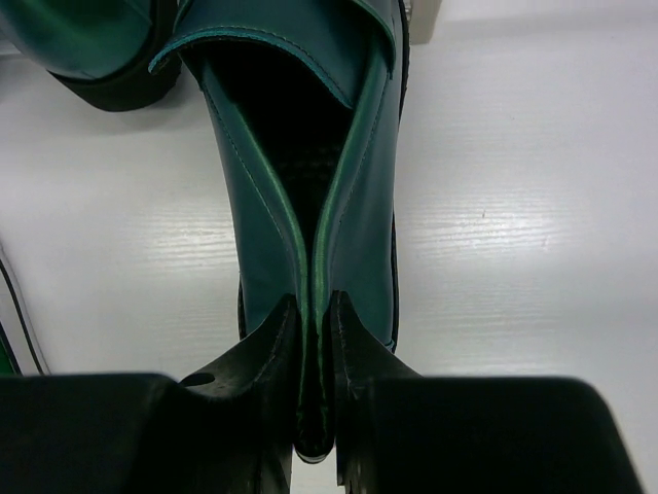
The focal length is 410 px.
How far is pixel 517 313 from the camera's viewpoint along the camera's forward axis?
0.854 feet

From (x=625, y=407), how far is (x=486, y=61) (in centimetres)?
24.0

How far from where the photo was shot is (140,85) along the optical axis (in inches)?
9.03

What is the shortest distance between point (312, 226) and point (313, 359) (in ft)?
0.146

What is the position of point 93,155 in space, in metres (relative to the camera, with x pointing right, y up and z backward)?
(-0.168, 0.066, -0.284)

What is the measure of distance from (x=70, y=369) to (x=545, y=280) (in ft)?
1.068

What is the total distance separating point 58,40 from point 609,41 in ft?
1.053

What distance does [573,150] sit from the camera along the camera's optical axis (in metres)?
0.263

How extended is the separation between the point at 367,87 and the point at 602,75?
0.705 ft

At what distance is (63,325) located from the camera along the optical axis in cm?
28.1

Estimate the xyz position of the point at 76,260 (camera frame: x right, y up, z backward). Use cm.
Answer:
(-17.8, -0.8, -28.2)

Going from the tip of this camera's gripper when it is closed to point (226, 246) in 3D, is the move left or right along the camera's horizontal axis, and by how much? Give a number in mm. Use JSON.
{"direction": "left", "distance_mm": 65}

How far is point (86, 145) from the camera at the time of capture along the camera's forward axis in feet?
0.935

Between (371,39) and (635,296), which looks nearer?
(371,39)

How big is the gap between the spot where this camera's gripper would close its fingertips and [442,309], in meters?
0.140

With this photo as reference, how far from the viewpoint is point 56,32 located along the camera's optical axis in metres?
0.181

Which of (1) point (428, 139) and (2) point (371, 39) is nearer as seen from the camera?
(2) point (371, 39)

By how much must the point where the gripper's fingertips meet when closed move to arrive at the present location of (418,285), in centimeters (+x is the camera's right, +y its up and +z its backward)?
(6.3, -0.4, -11.6)

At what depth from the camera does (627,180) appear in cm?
25.9

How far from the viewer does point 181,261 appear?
27.7 cm

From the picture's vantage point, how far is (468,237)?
26.5 cm

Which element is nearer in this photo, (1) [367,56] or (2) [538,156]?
(1) [367,56]

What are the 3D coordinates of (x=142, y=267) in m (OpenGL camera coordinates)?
(-0.130, -0.012, -0.279)

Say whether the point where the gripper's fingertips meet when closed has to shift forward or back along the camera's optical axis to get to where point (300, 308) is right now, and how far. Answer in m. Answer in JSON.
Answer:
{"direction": "back", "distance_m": 0.027}

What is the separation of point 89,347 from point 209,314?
3.47 inches

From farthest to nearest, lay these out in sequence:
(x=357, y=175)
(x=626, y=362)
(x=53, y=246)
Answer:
(x=53, y=246), (x=626, y=362), (x=357, y=175)

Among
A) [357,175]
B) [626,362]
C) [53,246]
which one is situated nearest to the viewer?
[357,175]
